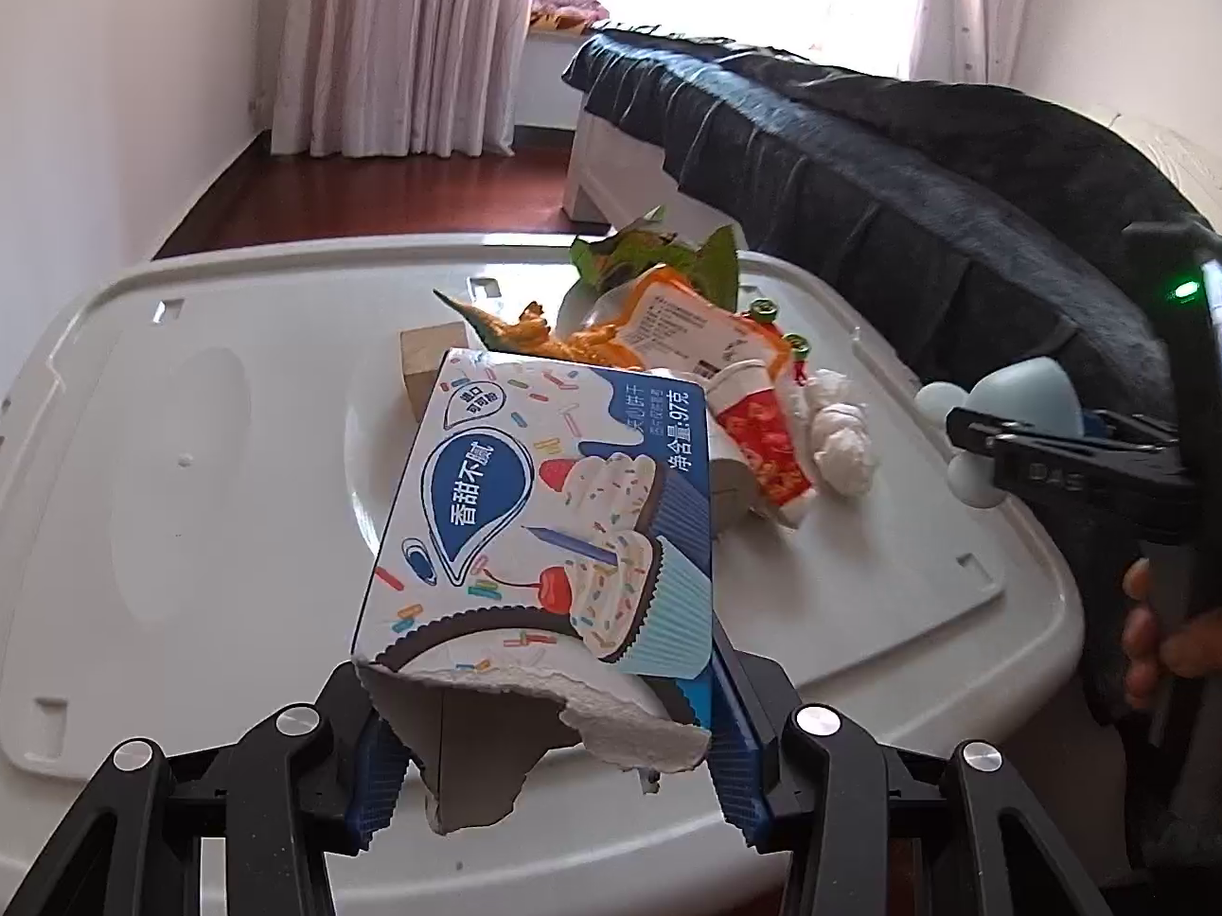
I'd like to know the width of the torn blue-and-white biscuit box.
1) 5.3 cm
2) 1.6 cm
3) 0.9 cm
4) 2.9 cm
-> 1
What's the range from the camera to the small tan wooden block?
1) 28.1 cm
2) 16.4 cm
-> 1
